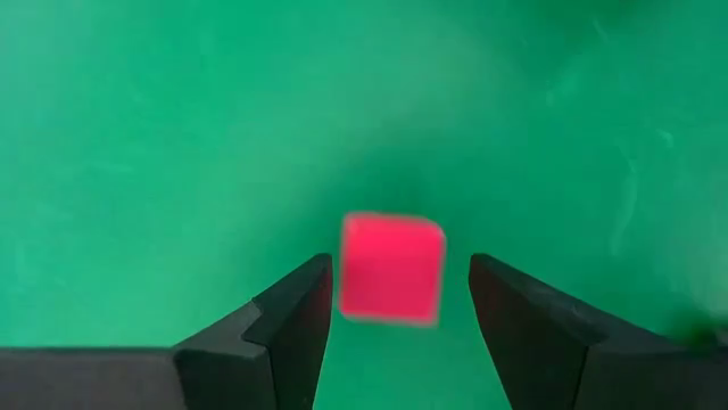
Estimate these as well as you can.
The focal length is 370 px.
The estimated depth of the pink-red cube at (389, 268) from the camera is 13.8 cm.
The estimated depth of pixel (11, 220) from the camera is 15.0 cm.
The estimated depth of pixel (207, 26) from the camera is 14.5 cm.
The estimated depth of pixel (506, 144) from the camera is 14.8 cm.
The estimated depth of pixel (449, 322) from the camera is 15.2 cm.
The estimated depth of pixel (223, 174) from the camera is 14.9 cm.
